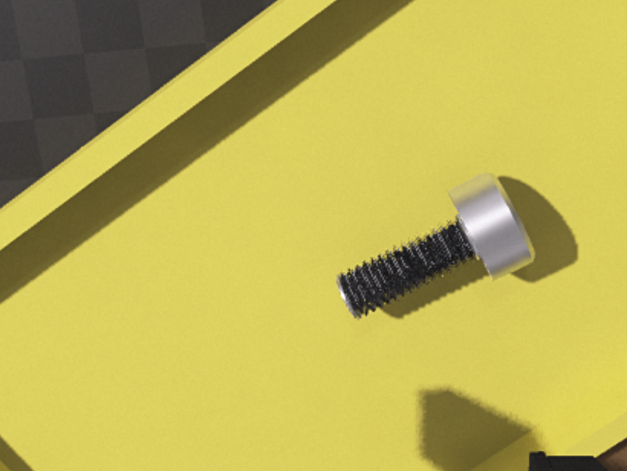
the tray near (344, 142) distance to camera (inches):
8.3
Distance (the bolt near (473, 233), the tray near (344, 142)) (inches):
1.5
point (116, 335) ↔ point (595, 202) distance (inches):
4.7
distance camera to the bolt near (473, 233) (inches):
7.7
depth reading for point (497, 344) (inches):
9.0
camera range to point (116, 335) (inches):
8.9
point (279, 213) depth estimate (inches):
8.5
